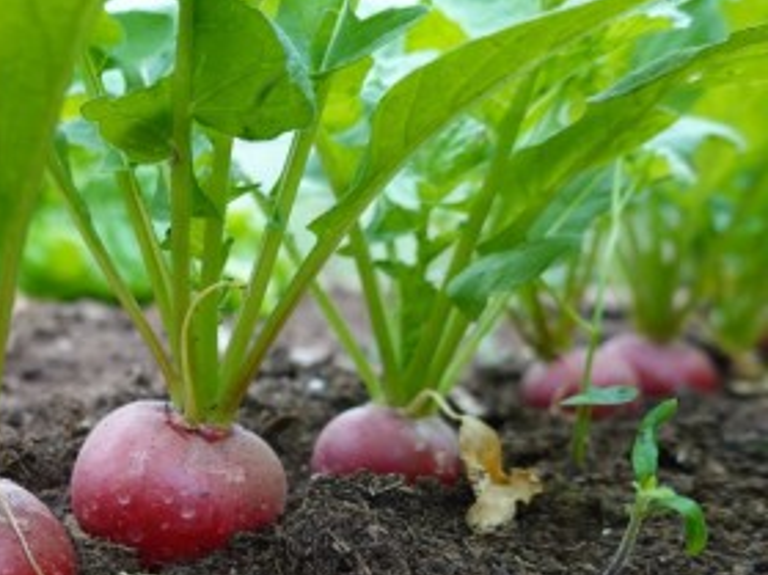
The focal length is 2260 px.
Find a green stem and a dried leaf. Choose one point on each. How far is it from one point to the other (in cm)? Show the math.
Green stem: at (469, 237), depth ≈ 36.8 cm
Dried leaf: at (491, 477), depth ≈ 36.6 cm
Offset in the image plane ≈ 3.9 cm
Depth offset = 36.8 − 36.6 = 0.2 cm
Straight-line distance = √(offset in the image plane² + depth offset²) = √(3.9² + 0.2²) = 3.9 cm
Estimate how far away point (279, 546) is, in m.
0.33
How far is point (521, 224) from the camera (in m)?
0.36
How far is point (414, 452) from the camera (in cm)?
37.1
